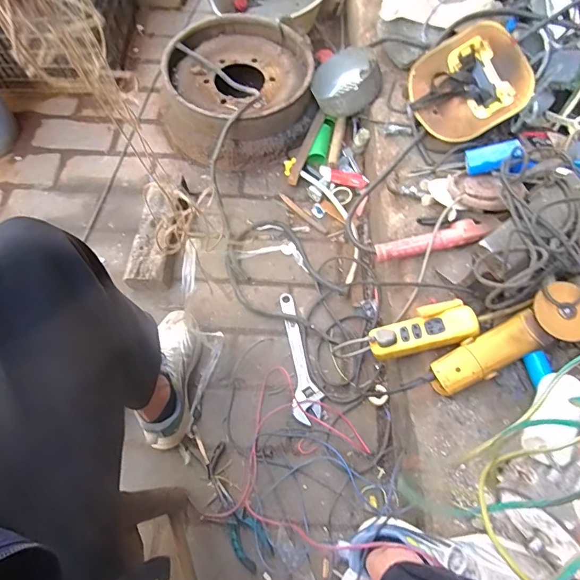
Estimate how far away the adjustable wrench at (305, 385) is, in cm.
89.9
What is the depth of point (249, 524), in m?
0.757
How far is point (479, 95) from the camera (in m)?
0.872
